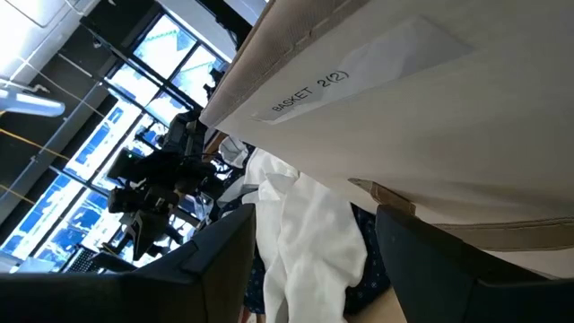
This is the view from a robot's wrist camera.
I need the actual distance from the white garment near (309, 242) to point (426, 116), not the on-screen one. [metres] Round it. about 0.20 metres
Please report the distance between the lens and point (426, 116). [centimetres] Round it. about 7 centimetres
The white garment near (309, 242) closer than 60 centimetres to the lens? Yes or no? yes
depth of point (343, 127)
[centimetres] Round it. about 10 centimetres
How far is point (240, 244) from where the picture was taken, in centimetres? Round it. about 8 centimetres
